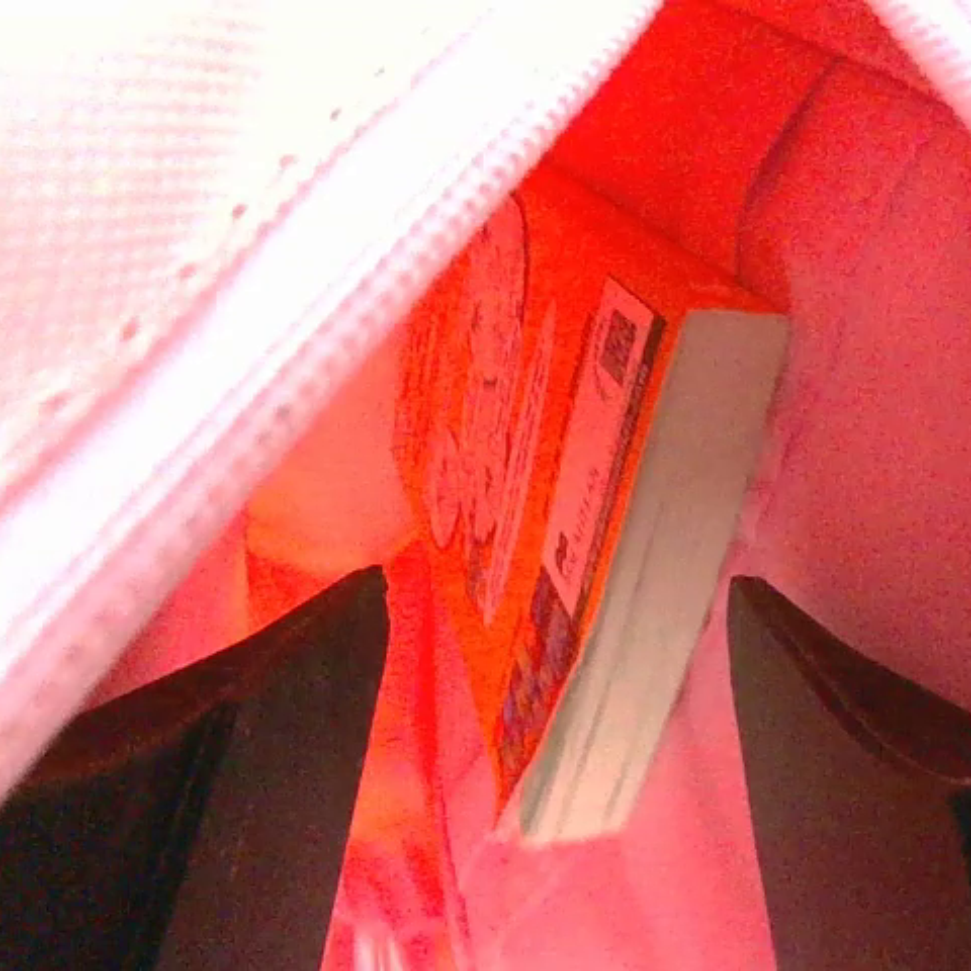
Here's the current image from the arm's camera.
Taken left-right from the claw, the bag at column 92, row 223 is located 3 centimeters left.
